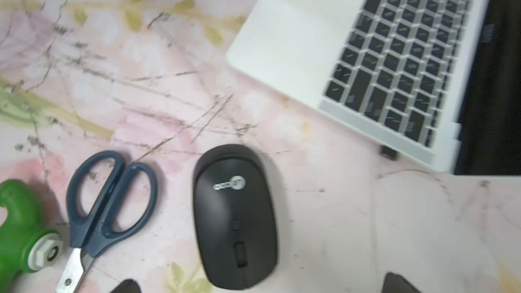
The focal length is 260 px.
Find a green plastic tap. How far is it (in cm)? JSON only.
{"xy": [0, 250], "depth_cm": 17.0}
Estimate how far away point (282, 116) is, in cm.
23.5
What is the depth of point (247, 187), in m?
0.187
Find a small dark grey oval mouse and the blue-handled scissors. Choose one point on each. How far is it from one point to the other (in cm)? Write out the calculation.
Small dark grey oval mouse: at (235, 216), depth ≈ 18.3 cm
Blue-handled scissors: at (110, 193), depth ≈ 19.9 cm
Difference in the image plane ≈ 9.7 cm
Depth difference = 19.9 - 18.3 = 1.6 cm
Total distance = √(difference in the image plane² + depth difference²) = √(9.7² + 1.6²) = 9.8 cm
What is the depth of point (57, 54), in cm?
23.8
